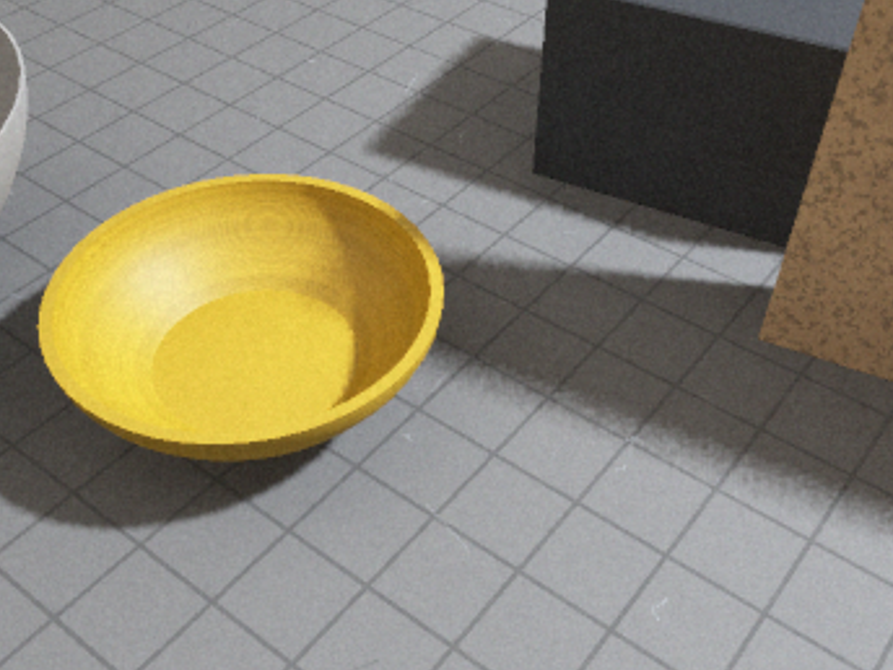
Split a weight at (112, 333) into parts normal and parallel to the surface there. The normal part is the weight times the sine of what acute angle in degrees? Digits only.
48
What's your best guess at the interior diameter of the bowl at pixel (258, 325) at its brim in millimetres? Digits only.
99
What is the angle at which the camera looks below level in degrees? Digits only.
44
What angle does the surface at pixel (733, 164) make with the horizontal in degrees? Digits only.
90
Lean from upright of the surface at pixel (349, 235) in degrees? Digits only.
35
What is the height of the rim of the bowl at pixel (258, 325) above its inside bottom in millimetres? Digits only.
25
